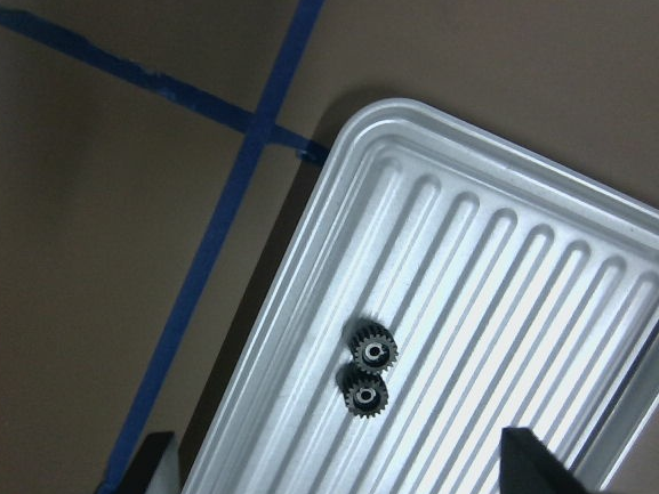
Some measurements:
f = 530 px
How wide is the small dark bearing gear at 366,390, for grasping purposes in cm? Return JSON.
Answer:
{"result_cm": 2.3}
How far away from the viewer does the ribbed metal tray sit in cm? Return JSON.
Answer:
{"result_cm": 25.4}
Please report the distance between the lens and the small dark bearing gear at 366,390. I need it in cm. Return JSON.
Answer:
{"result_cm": 26.2}
